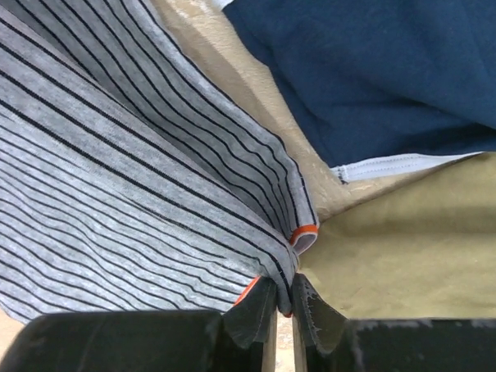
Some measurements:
The arm's lateral step to align the jaws with the navy garment at (457,69) is 0.07 m right.
The side-to-side move that centers the gripper on the striped cloth at (124,202) is 0.06 m left.
